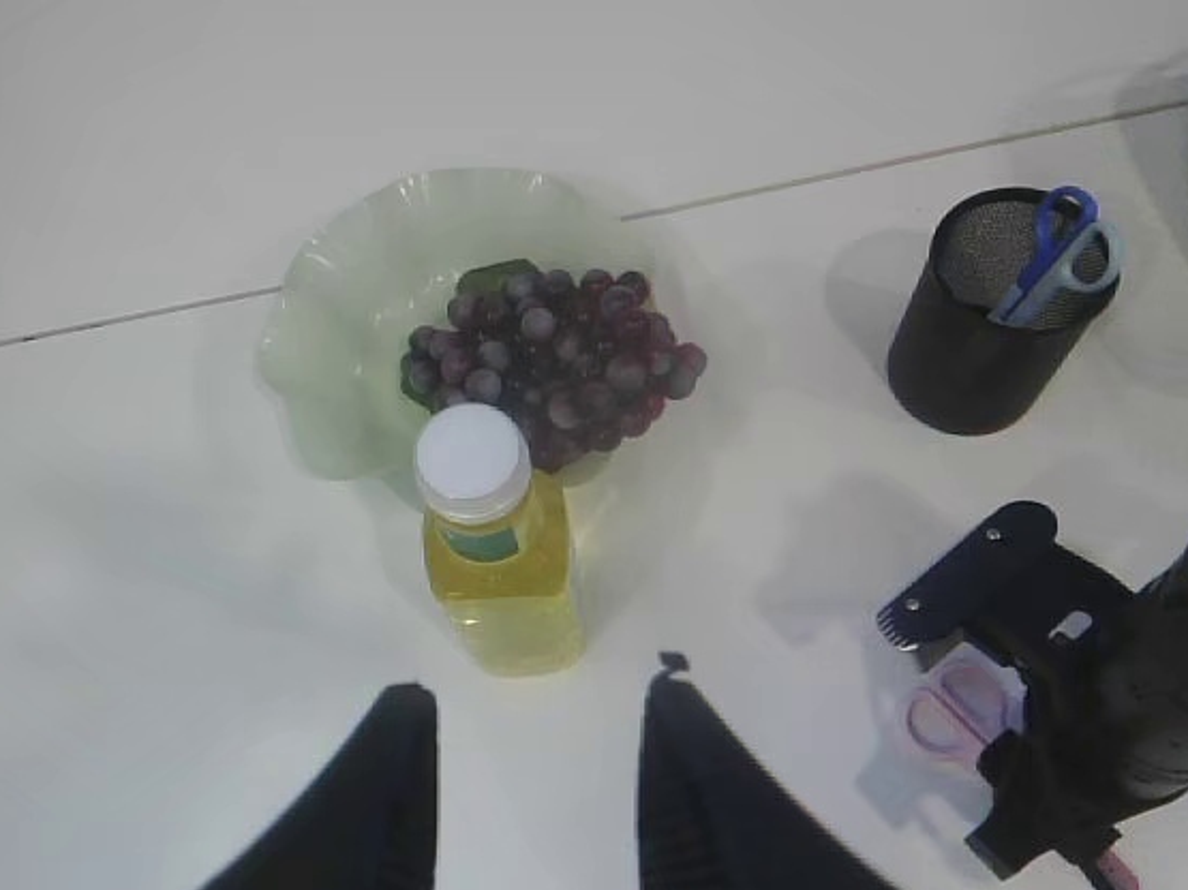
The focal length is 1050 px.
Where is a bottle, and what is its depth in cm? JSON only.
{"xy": [497, 525], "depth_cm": 38.7}
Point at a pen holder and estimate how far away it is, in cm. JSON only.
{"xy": [968, 375], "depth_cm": 51.9}
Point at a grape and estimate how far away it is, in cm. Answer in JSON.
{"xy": [482, 384], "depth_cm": 53.7}
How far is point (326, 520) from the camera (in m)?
0.590
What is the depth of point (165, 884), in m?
0.519
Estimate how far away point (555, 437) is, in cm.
52.1
